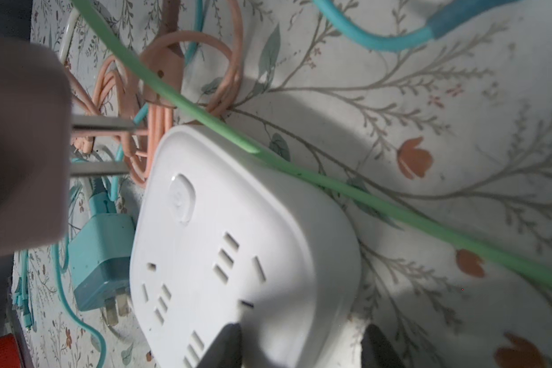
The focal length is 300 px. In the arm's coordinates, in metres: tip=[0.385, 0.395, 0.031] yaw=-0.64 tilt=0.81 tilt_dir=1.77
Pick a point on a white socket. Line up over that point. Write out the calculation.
White socket: at (242, 261)
Where the gripper would land: (300, 340)
Gap right in the image ≈ -0.014 m
Gap up in the image ≈ 0.023 m
Image right, in the arm's axes = (cos(yaw), sin(yaw)) = (cos(-0.64), sin(-0.64)) = (0.802, -0.597)
Image up, in the arm's axes = (-sin(yaw), cos(yaw)) = (0.597, 0.802)
Move = gap right * image right + gap up * image up = -0.014 * (0.802, -0.597) + 0.023 * (0.597, 0.802) = (0.003, 0.027) m
New position = tip + move = (0.385, 0.395) + (0.003, 0.027) = (0.388, 0.422) m
Distance to move = sqrt(0.003^2 + 0.027^2) = 0.027 m
Lined up already (within 0.02 m)? 0.027 >= 0.02, so no
